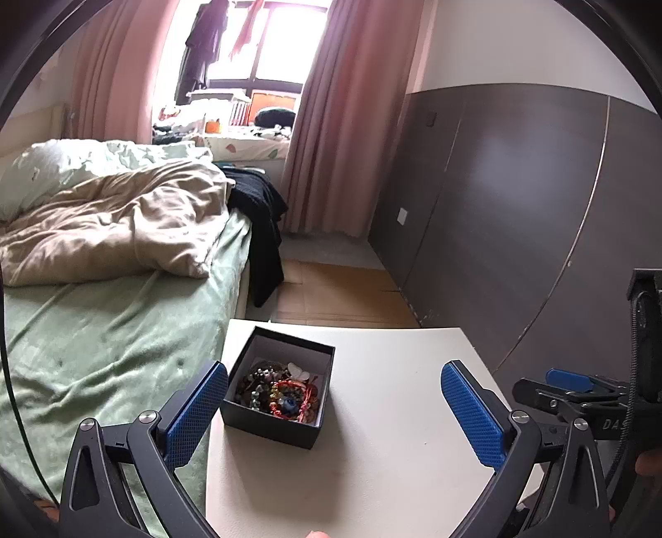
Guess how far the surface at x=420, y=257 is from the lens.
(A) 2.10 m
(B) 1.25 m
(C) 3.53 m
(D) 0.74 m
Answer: (B)
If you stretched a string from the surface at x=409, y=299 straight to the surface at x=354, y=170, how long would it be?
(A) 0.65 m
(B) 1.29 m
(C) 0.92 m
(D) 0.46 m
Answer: (C)
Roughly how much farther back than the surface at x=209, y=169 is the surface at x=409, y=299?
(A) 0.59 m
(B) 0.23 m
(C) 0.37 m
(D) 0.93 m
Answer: (A)
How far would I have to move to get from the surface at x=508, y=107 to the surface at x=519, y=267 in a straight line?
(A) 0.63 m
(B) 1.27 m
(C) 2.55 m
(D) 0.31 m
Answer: (A)
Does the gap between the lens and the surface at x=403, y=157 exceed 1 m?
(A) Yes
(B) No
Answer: (A)
